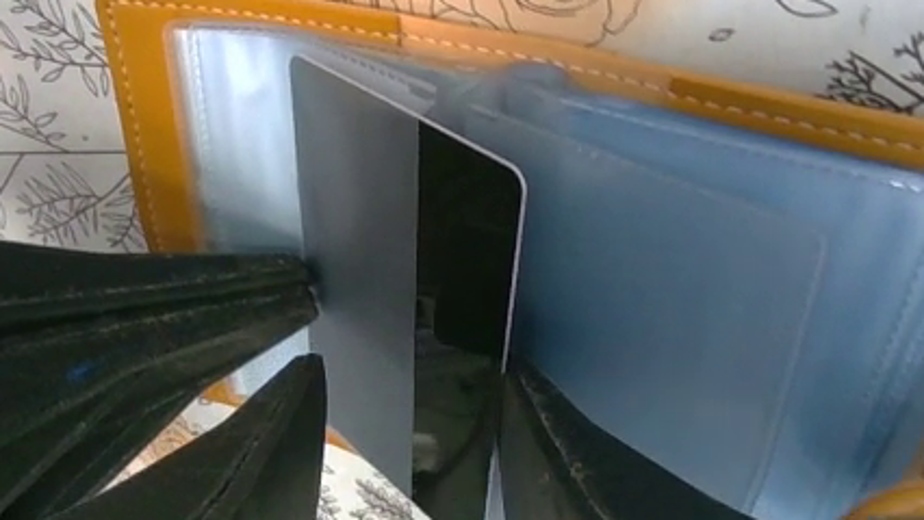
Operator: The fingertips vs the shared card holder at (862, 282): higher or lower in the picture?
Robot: Lower
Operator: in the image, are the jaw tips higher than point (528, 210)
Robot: No
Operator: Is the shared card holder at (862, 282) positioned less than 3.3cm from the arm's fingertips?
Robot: No
